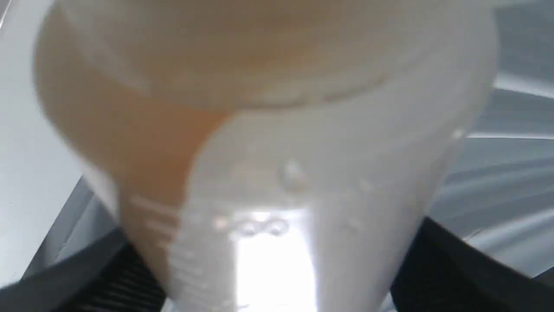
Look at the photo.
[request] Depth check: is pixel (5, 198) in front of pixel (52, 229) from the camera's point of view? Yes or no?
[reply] yes
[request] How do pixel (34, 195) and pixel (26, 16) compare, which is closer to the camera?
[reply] pixel (26, 16)
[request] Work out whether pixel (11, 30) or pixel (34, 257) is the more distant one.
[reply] pixel (34, 257)
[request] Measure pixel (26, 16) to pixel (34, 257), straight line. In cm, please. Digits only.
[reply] 38.6
